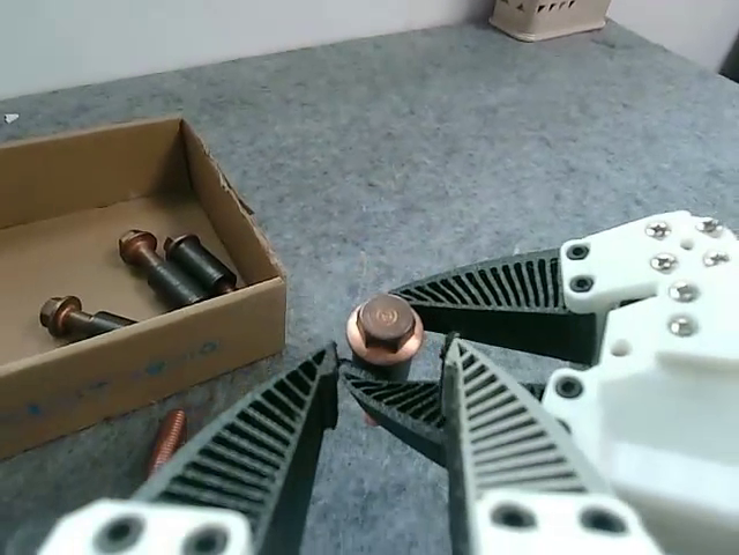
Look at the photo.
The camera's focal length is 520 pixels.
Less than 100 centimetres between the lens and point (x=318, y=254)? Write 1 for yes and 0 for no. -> 1
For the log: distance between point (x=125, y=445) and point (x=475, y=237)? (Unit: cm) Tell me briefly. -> The estimated distance from point (x=475, y=237) to point (x=125, y=445) is 28.8 centimetres.
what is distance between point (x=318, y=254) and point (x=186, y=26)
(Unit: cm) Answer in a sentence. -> Taking depth into account, point (x=318, y=254) and point (x=186, y=26) are 35.0 centimetres apart.
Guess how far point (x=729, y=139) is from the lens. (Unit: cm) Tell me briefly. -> Judging by eye, point (x=729, y=139) is 57.8 centimetres from the camera.
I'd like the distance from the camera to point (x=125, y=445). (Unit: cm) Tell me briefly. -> The distance between the lens and point (x=125, y=445) is 26.0 centimetres.
